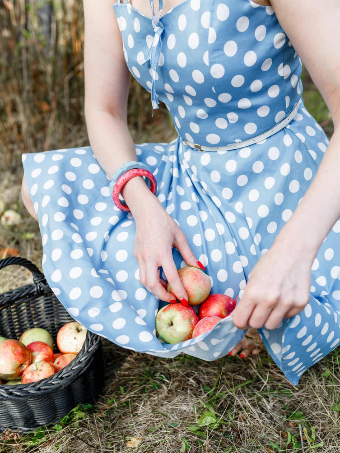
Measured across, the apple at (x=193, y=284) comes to 60 mm.
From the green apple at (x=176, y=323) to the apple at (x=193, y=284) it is 65 mm.
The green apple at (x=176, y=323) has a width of 69 mm.
